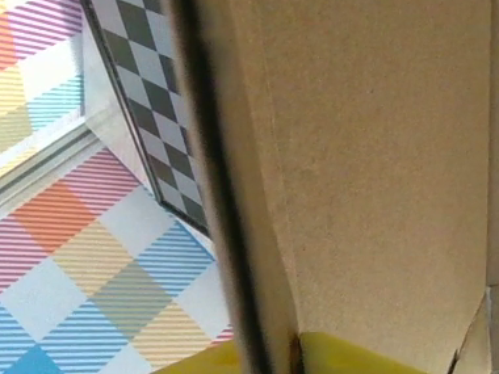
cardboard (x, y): (391, 83)
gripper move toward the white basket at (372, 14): not visible
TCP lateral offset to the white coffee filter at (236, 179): not in the image
